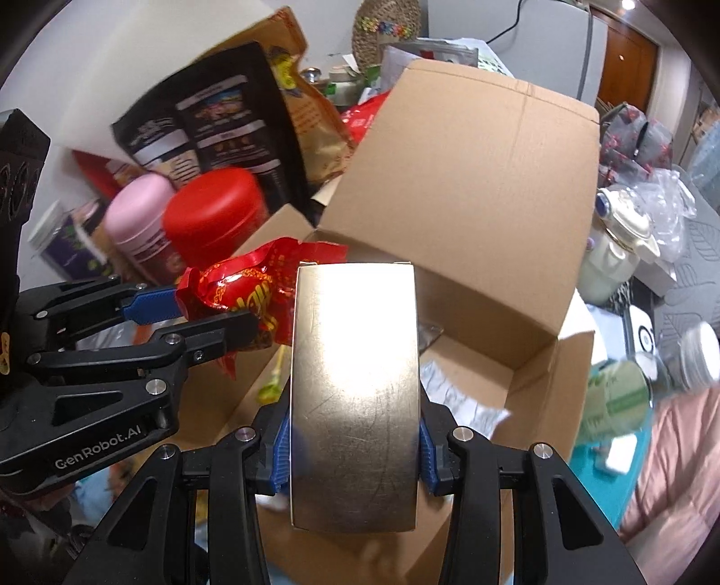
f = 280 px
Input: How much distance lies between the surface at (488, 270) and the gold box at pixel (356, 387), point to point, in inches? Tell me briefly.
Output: Roughly 6.2 inches.
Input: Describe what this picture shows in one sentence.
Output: Black robotic grippers hold a shiny gold box and a red wrapped packet above an open cardboard box, with jars, pouches and other household items around it.
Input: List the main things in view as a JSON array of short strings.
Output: ["black grippers", "gold box", "red shiny packet", "open cardboard box", "red-lidded container", "pink-lidded container", "black pouch", "pink fabric"]
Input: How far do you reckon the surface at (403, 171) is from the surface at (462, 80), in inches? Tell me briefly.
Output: approx 5.5 inches
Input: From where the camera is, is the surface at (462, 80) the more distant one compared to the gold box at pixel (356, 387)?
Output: Yes.
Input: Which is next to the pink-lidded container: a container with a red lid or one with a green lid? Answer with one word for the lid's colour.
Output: Red
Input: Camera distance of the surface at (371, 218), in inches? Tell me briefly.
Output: About 9.1 inches from the camera.
